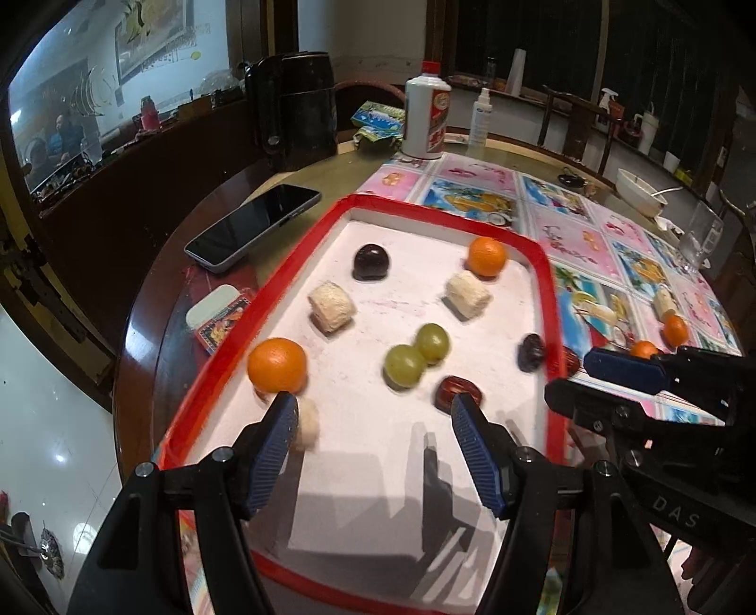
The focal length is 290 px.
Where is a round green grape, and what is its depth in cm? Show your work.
Pixel: (405, 364)
Endpoints: (395, 383), (413, 346)
Apparent span = sqrt((413 - 395)^2 + (383 - 346)^2) = 41 px
Actual span: about 2.4 cm
Depth = focal length * actual span / apparent span = 290 * 2.4 / 41 = 17.0 cm
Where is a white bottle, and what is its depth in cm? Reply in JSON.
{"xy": [426, 107], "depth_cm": 37.8}
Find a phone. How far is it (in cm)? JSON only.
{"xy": [221, 244], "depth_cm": 26.1}
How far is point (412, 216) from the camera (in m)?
0.271
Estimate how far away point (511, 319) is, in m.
0.216
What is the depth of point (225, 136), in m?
0.977
